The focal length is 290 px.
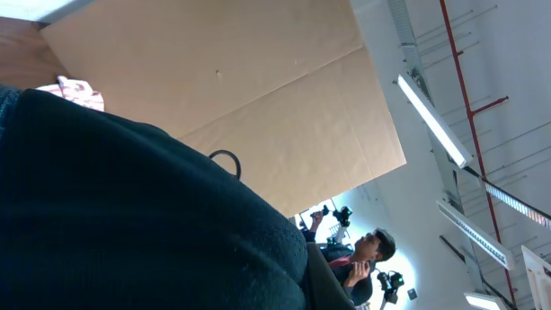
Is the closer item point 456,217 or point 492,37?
point 492,37

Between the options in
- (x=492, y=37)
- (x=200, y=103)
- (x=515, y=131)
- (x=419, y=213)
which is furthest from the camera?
(x=419, y=213)

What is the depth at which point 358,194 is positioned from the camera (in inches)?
143.11

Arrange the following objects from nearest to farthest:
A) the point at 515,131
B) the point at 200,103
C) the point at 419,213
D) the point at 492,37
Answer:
the point at 200,103
the point at 492,37
the point at 515,131
the point at 419,213

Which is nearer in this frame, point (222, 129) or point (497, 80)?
point (222, 129)

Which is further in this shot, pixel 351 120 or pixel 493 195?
pixel 493 195

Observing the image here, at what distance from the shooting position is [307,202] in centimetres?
97.7

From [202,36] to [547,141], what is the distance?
3.927m

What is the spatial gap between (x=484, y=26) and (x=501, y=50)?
30.8 cm

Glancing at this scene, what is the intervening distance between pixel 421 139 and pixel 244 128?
320.2 centimetres

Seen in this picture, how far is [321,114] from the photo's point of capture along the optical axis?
882mm

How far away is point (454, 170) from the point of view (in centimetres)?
328.6

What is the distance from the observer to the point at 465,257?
12.963 feet

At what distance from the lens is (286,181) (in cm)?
94.5

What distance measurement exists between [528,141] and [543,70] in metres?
0.757

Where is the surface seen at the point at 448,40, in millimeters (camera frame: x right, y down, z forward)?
(1765, -1167, 2915)

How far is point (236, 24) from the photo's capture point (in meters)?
0.785

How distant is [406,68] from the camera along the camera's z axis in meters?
3.248

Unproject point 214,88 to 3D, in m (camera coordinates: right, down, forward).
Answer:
(-0.173, -0.189, 0.836)

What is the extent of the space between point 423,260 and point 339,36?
415.3cm

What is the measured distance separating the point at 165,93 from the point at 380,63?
115.85 inches

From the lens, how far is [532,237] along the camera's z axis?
3.502m

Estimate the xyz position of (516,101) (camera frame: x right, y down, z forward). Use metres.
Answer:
(2.536, -0.568, 2.977)
